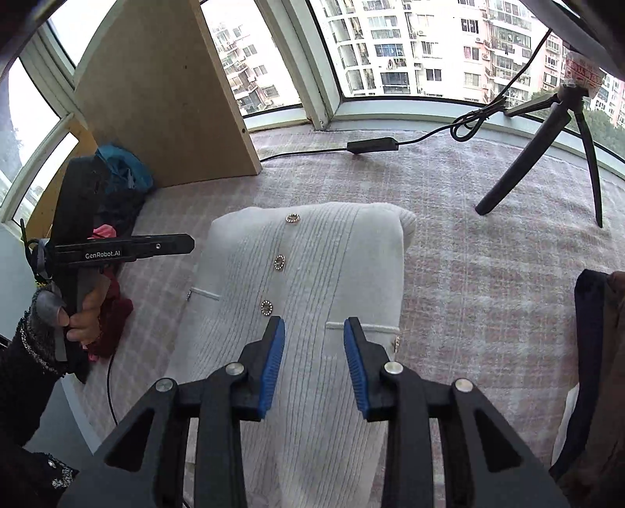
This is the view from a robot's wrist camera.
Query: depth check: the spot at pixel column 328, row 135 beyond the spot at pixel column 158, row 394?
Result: yep
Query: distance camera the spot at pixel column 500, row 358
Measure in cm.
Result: 13.5
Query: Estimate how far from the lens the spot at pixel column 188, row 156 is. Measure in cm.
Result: 33.9
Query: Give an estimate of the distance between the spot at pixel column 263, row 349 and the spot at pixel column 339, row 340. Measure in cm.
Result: 7.3
